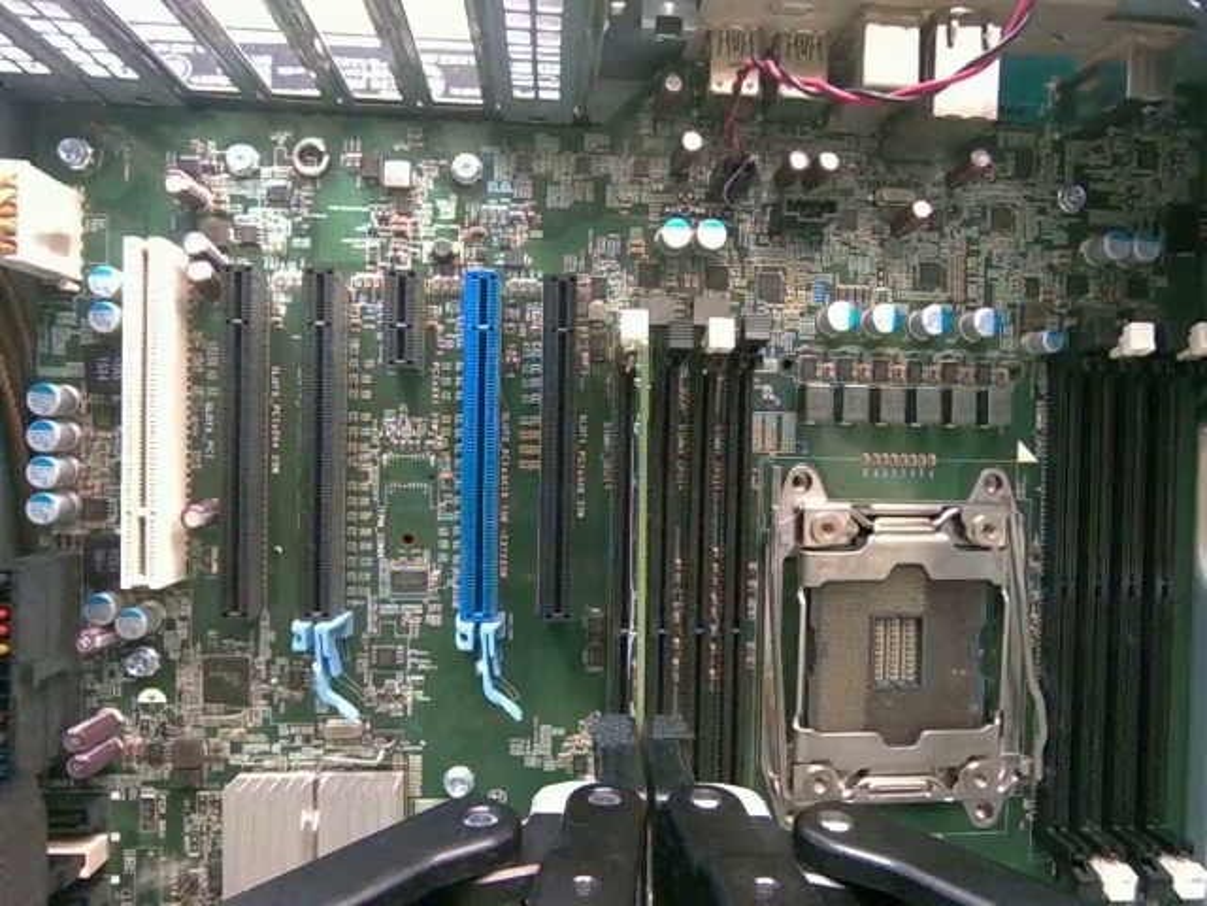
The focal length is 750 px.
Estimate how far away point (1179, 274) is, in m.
0.217
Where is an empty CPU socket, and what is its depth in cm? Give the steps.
Position in the image: (902, 642)
Opposite edges: (899, 800), (908, 504)
Size in pixels = √((908 − 899)² + (800 − 504)²) = 296 px
True size ≈ 8.4 cm
Distance from the camera = focal length × true size ÷ size in pixels = 750 × 8.4 ÷ 296 = 21.3 cm
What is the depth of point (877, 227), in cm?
20.9
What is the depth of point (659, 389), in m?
0.202
